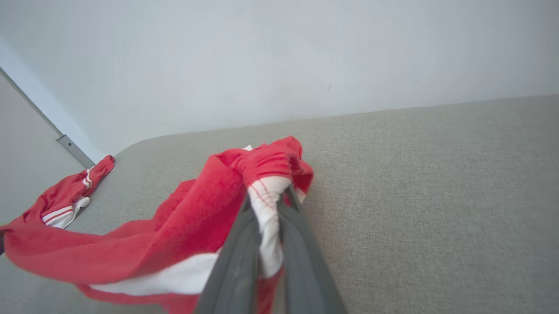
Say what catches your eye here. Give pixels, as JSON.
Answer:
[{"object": "garment", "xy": [196, 226]}]

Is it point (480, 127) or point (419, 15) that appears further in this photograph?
point (419, 15)

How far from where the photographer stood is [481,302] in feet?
0.444

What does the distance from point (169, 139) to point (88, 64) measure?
478 millimetres

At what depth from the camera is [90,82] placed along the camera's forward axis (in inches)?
27.40

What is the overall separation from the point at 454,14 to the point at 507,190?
0.339 metres

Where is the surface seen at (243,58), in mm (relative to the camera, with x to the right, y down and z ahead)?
(-90, -274, 502)

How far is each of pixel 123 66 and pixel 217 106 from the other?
313 mm

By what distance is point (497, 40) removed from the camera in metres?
0.346

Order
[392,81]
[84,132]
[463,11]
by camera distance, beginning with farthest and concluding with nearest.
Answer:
1. [84,132]
2. [392,81]
3. [463,11]

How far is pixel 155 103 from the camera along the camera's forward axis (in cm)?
67.1

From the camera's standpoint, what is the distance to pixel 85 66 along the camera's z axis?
65.7 cm

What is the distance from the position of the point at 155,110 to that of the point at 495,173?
2.685 feet

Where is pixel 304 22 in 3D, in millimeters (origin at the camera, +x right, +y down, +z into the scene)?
(45, -301, 421)

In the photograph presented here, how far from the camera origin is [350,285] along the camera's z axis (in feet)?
0.546

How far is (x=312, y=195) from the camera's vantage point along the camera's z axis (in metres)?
0.239

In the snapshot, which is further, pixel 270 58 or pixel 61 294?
pixel 270 58

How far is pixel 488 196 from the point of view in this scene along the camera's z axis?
18.4cm
